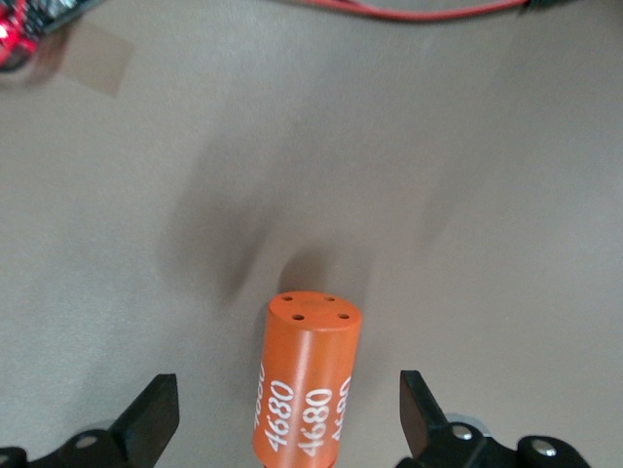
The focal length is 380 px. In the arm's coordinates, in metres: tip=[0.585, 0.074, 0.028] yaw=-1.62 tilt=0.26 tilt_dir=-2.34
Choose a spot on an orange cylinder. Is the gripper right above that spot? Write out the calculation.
Orange cylinder: pixel (307, 381)
Going straight down, the gripper lands at: (290, 380)
Gap right in the image ~ 0.007 m
Gap up in the image ~ -0.001 m
Image right, in the arm's axes = (cos(yaw), sin(yaw)) = (cos(-1.62), sin(-1.62)) = (-0.049, -0.999)
Image up, in the arm's axes = (-sin(yaw), cos(yaw)) = (0.999, -0.049)
Move = gap right * image right + gap up * image up = 0.007 * (-0.049, -0.999) + (-0.001) * (0.999, -0.049) = (-0.001, -0.007) m
Target = tip + move = (0.585, 0.074) + (-0.001, -0.007) = (0.584, 0.067) m
Length of the move = sqrt((-0.001)**2 + (-0.007)**2) = 0.007 m
Lined up (within 0.02 m)? 0.007 < 0.02, so yes
